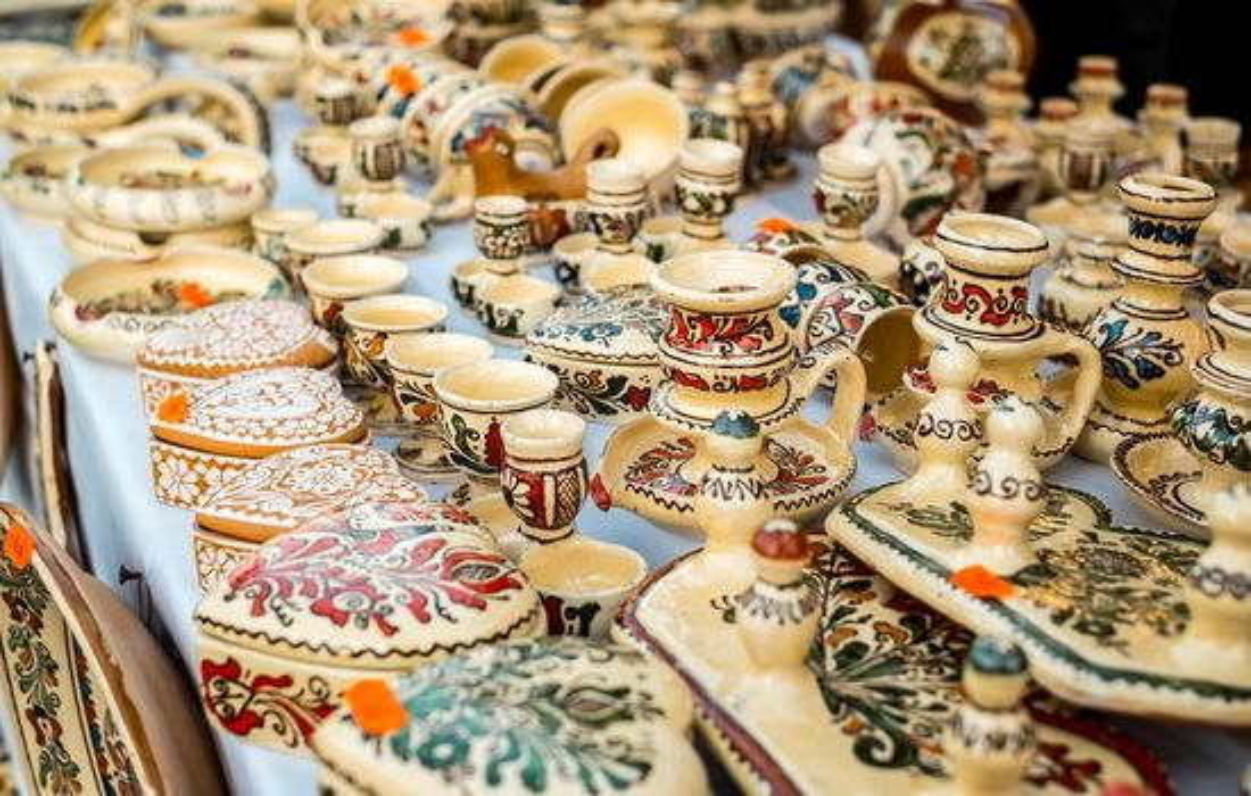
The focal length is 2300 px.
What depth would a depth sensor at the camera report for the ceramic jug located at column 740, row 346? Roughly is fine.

1051 mm

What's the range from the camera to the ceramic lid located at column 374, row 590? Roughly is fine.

948 mm

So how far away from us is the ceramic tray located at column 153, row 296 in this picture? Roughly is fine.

1414 mm

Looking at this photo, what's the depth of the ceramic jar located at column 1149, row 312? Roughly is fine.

1143 mm

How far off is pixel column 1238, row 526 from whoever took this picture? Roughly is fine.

895 mm

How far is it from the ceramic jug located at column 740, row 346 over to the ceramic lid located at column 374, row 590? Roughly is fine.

213 mm

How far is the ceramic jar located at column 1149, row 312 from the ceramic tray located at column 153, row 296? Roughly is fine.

614 mm

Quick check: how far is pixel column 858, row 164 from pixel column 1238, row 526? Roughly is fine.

487 mm

